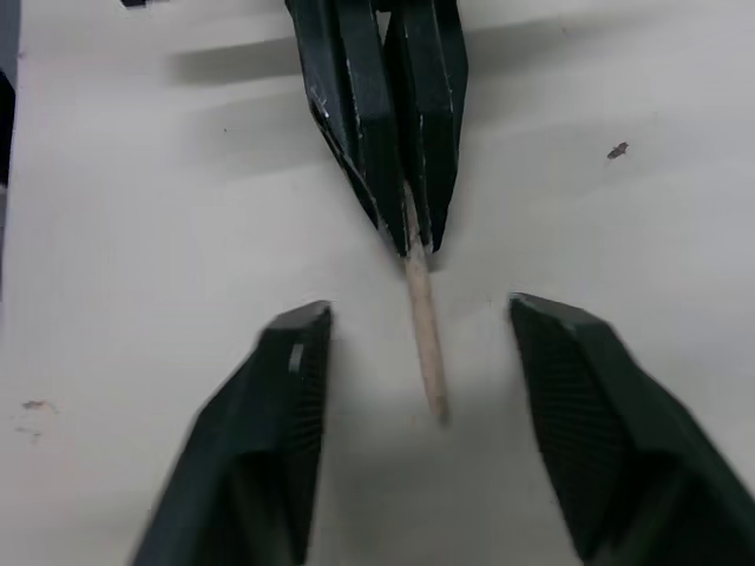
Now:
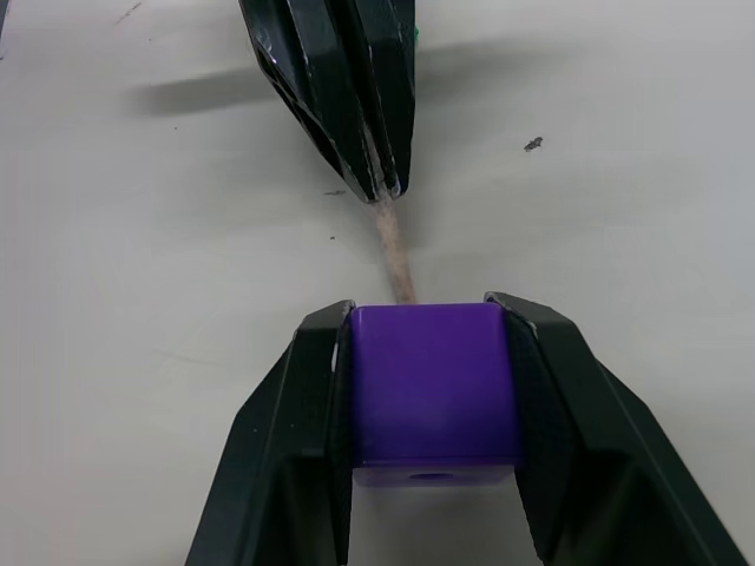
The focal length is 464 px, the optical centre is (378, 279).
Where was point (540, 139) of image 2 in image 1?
[626, 145]
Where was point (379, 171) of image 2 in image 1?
moved
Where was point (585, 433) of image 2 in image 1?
on the gripper
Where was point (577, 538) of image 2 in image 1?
on the gripper
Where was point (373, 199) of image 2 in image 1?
moved
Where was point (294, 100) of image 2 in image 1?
moved
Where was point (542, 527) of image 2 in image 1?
on the gripper
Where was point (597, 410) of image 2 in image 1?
on the gripper
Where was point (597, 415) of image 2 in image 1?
on the gripper
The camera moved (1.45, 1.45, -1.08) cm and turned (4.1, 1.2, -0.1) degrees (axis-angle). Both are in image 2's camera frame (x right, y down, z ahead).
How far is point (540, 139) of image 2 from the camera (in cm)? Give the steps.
Match in image 1: (626, 145)
Lens distortion: small
Corrected for the turn = (626, 145) rotated by (-4.1, -1.2, 0.1) degrees = (610, 182)
Disparity in x = 610 - 540 = 70 px
Pixels from centre = 610 - 378 = 232 px
Depth = (focal length × move right - pixels from centre × move ahead) / disparity = (464 × 1.45 - 232 × (-1.08)) / 70 = (672.8 - (-250.56)) / 70 = 923.36 / 70 = 13.2 cm
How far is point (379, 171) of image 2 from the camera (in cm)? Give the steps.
Match in image 1: it moved, so can't triangulate
Depth by eye ≈ 10.4 cm
